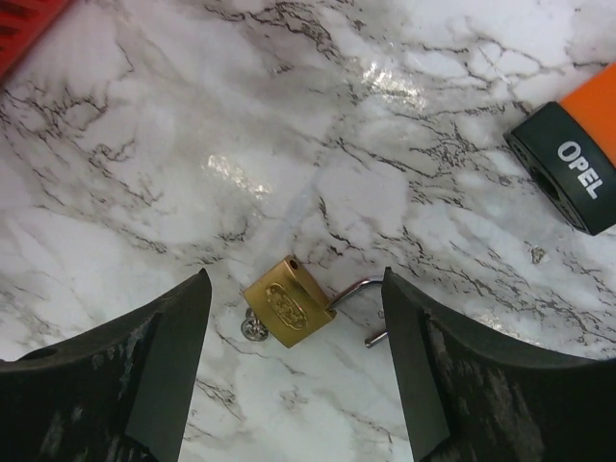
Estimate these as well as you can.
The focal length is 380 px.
- the brass padlock at pixel column 287, row 302 observed depth: 0.178 meters
- the red slatted plastic basket at pixel column 24, row 18 observed depth: 0.177 meters
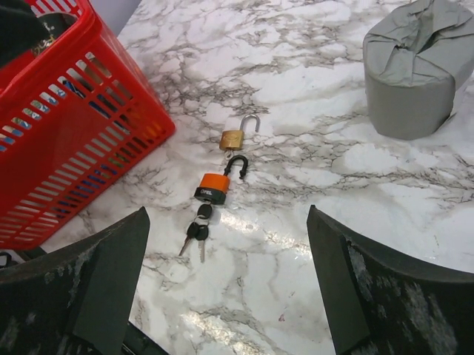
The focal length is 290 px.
- the orange padlock at pixel column 212, row 188 observed depth: 0.425 meters
- the brass padlock at pixel column 232, row 138 observed depth: 0.465 meters
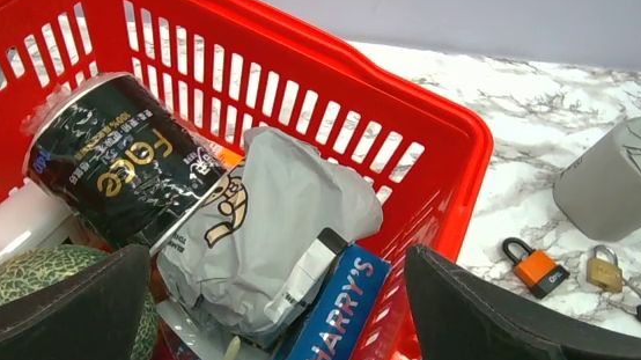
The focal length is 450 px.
- the red basket at pixel column 272, row 65 observed depth: 0.317 meters
- the orange padlock at pixel column 535, row 267 observed depth: 0.494 meters
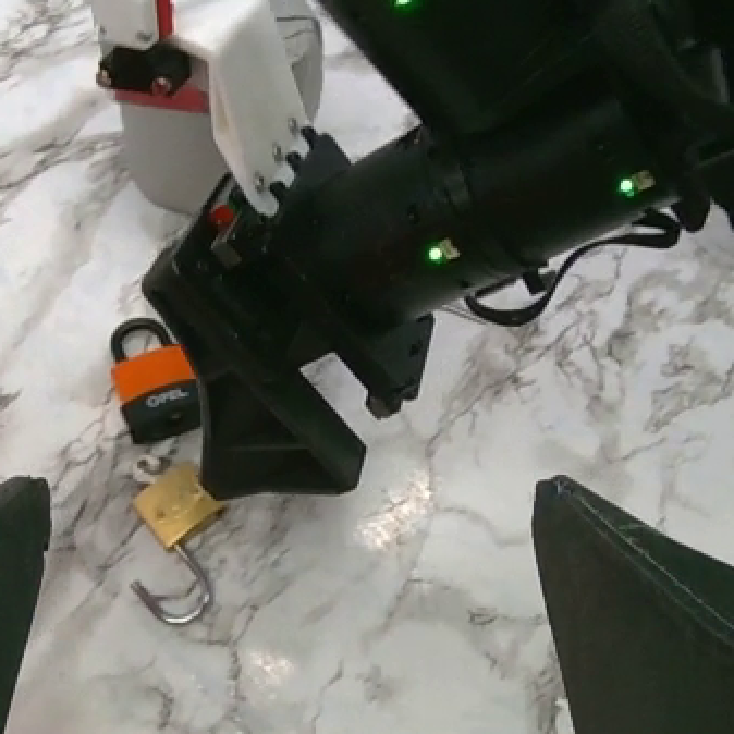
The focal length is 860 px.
- the orange padlock at pixel column 157, row 390 observed depth: 0.428 meters
